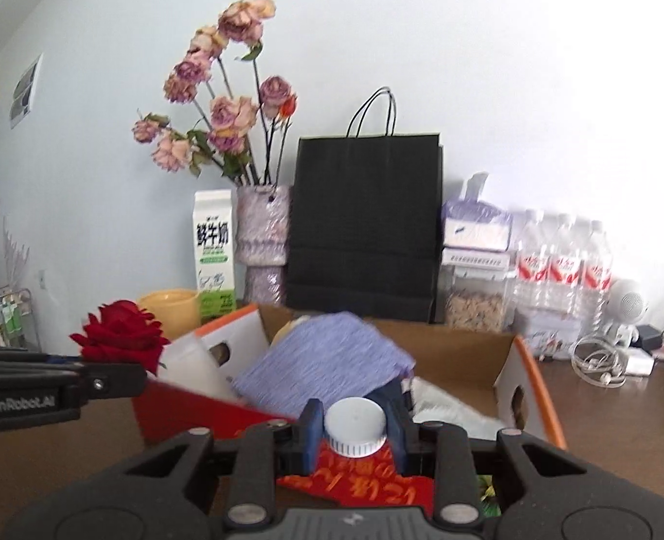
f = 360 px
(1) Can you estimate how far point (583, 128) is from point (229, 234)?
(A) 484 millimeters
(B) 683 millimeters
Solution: (B) 683 millimeters
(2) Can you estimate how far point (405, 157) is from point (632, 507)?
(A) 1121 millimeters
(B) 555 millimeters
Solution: (B) 555 millimeters
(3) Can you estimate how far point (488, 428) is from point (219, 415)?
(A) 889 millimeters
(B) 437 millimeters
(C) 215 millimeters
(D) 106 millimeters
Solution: (C) 215 millimeters
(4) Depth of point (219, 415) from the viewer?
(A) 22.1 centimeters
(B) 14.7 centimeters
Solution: (A) 22.1 centimeters
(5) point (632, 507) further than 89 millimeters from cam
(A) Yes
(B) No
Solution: (B) No
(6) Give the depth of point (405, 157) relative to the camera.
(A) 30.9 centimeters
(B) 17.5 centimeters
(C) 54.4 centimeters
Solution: (C) 54.4 centimeters
